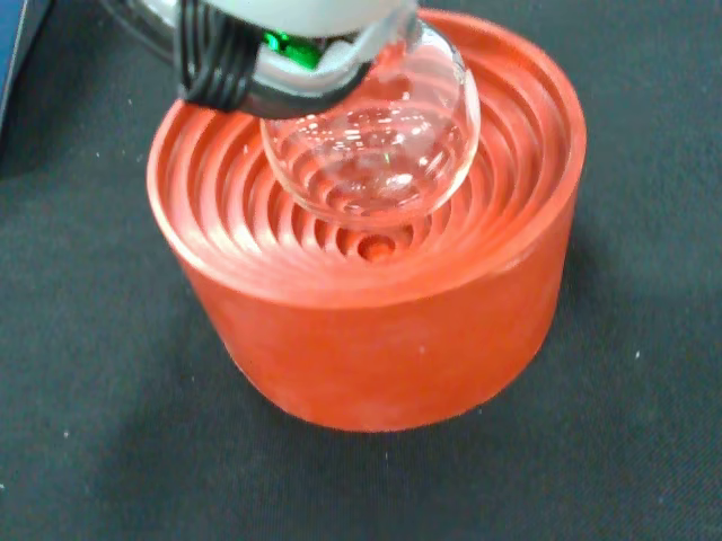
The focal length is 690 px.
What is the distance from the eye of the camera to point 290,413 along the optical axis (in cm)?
16.5

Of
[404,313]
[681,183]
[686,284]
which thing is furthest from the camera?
[681,183]

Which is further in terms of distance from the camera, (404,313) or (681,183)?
(681,183)

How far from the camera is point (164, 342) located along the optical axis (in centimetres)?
18.3

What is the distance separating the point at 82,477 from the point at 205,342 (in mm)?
43

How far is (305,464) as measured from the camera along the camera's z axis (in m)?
0.157

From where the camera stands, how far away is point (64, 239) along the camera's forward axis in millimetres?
210

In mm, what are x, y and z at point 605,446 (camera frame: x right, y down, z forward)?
(53, 39, 153)

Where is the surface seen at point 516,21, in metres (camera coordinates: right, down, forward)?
(0.056, -0.092, 0.255)

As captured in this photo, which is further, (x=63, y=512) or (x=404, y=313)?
(x=63, y=512)

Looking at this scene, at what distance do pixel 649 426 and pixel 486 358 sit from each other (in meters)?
0.041

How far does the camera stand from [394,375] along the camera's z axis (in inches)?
5.59

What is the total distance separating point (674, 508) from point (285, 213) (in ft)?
0.347

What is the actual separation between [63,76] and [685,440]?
0.796 feet

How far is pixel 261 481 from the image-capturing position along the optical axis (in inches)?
6.14

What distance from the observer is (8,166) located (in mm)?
234

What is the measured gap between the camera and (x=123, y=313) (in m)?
0.190
